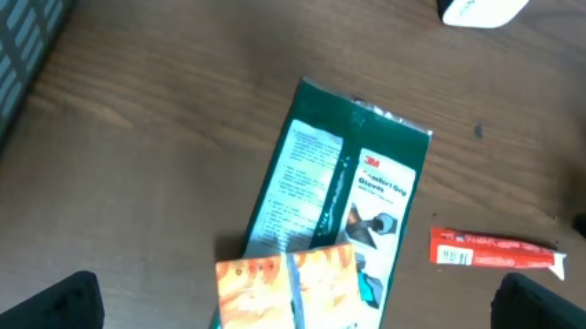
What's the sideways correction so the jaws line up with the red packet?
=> 8 in right
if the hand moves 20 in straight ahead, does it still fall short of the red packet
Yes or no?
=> No
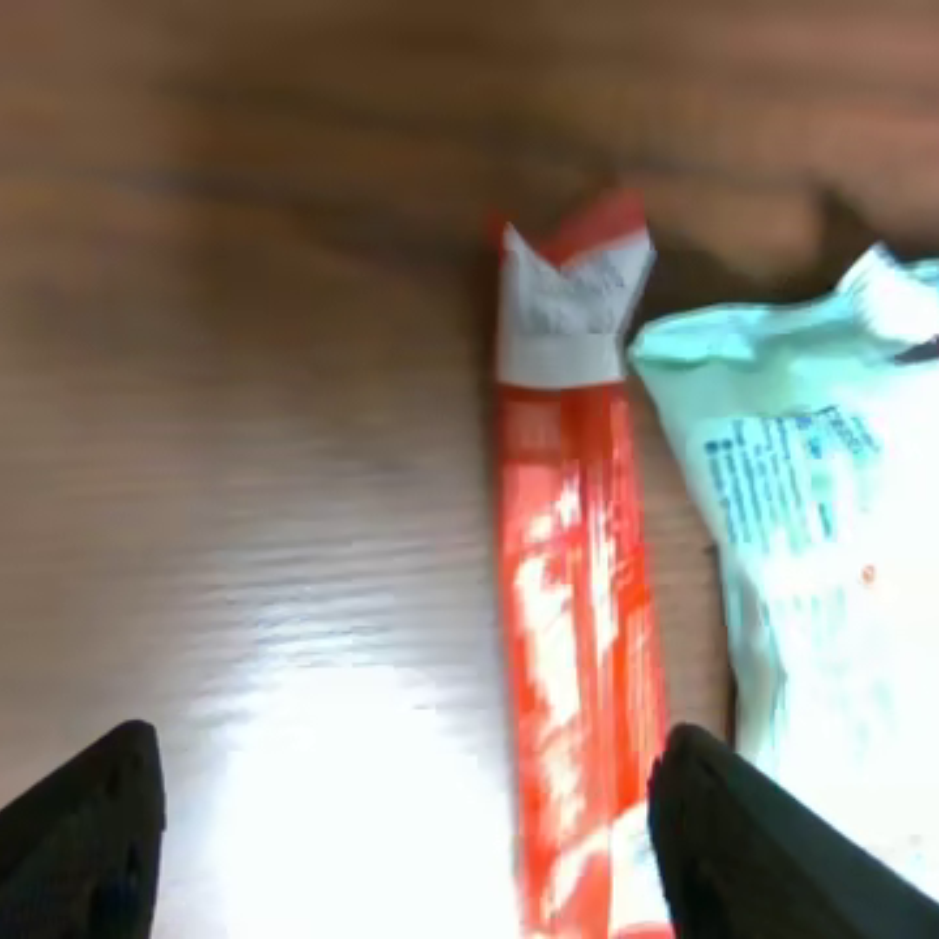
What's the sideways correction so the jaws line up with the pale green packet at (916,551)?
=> 3 in right
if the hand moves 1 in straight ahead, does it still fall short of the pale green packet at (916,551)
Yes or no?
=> Yes
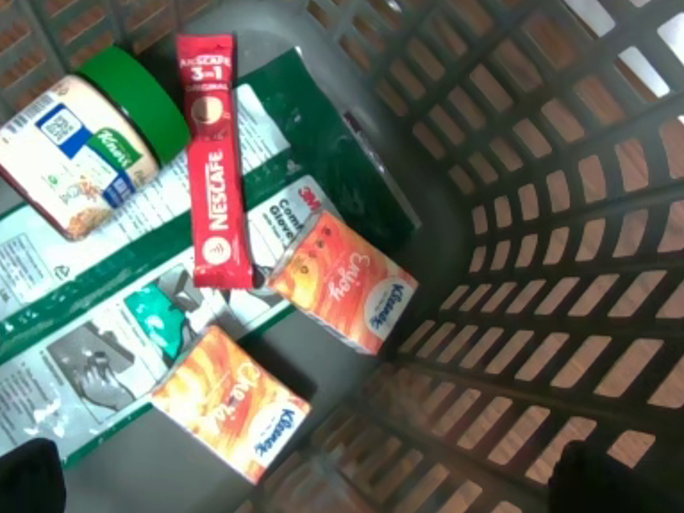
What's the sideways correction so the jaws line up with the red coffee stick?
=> 2 in left
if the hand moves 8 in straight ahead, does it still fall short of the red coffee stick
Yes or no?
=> Yes
